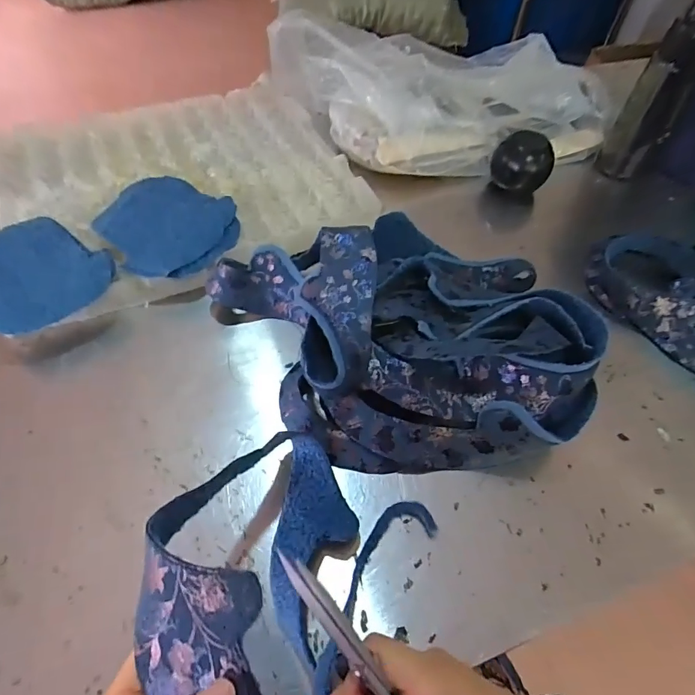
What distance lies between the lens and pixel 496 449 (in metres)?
0.370

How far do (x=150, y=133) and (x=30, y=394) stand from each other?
437 millimetres

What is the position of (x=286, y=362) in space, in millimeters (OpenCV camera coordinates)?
(-63, 16, 451)

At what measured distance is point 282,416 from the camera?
0.407 m

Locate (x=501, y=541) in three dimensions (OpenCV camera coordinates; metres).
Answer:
(0.219, 0.277, 0.606)

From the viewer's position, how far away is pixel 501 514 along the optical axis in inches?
23.88

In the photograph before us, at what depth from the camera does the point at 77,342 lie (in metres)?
0.469

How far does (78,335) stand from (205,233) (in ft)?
0.574

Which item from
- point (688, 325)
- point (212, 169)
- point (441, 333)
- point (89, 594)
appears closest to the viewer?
point (89, 594)

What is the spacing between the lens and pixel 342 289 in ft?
1.372

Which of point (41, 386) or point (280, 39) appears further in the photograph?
point (280, 39)

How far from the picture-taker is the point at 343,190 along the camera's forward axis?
59.1 centimetres

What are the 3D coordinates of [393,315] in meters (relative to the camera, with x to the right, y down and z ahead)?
(0.044, -0.030, 0.417)

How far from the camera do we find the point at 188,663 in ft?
0.638

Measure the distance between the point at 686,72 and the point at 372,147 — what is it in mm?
413

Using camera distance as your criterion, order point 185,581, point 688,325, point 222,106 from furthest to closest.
point 222,106
point 688,325
point 185,581

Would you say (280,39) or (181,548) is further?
(280,39)

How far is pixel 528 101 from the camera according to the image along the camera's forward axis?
0.703 m

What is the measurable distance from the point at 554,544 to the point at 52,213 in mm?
805

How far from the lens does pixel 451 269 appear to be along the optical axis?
1.720 ft

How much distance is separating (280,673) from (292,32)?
0.761 meters

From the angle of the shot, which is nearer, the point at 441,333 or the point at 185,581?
the point at 185,581

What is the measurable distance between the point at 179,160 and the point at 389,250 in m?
0.350
